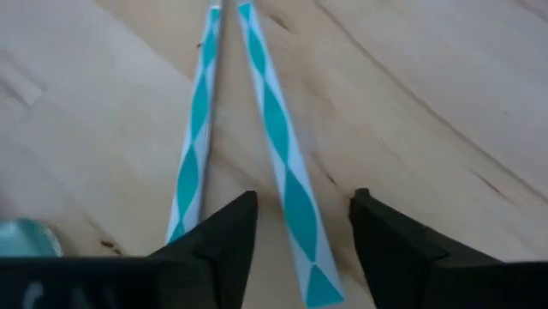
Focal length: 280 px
Query: does point (207, 24) sit further than 0.3 m away from the lens
[A] Yes [B] No
Result: B
Query: Order point (63, 70) and point (421, 253) by distance to the camera: which is closest?
[A] point (63, 70) [B] point (421, 253)
Result: B
Query: What's the depth to point (483, 132)?
[A] 0.053 m [B] 0.027 m [C] 0.103 m
Result: C
Query: What is the distance between the camera and point (293, 65)?
[A] 0.108 m [B] 0.166 m
Result: A
Query: Quick one: depth of point (181, 76)?
[A] 0.053 m [B] 0.110 m
Result: B
